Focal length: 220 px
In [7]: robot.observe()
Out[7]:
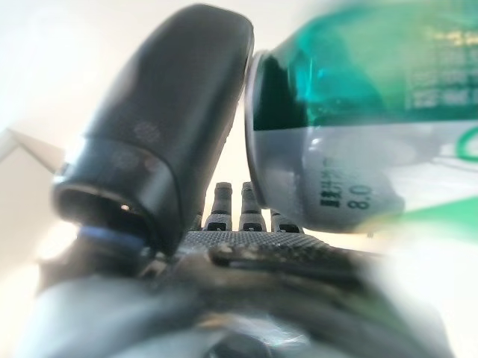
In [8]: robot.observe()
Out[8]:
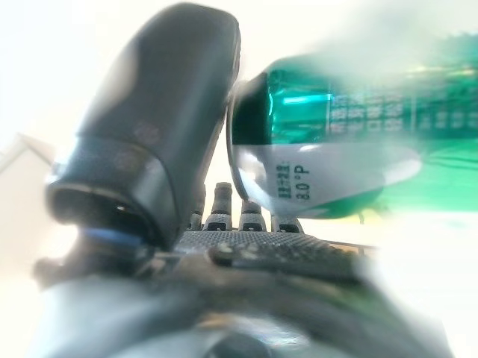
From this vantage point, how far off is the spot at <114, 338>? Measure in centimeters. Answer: 5 cm
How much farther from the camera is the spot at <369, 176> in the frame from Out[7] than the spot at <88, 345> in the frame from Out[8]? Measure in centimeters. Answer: 2 cm
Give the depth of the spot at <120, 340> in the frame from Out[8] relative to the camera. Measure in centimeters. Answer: 5 cm
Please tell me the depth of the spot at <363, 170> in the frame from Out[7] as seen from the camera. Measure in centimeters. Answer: 7 cm
